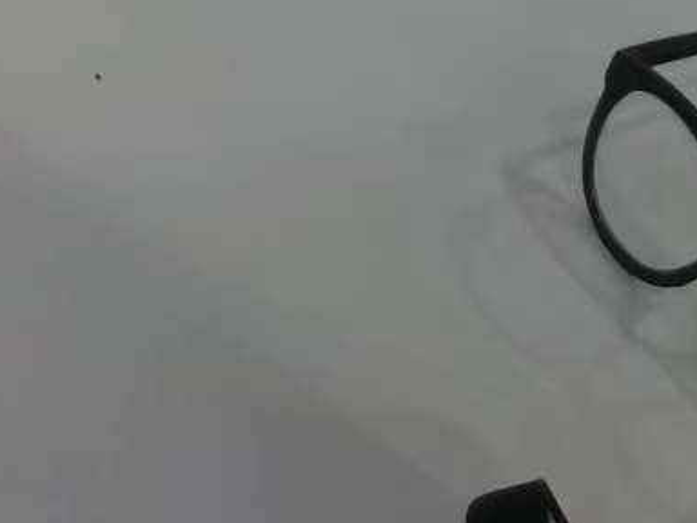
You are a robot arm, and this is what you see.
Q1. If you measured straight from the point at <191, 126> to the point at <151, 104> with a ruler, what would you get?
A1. approx. 0.016 metres

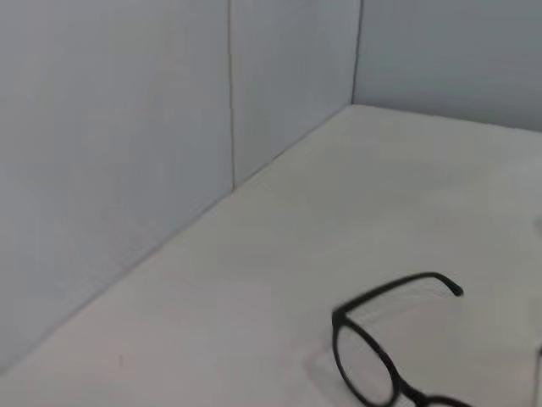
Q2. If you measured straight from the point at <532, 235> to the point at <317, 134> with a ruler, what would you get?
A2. approx. 0.327 metres

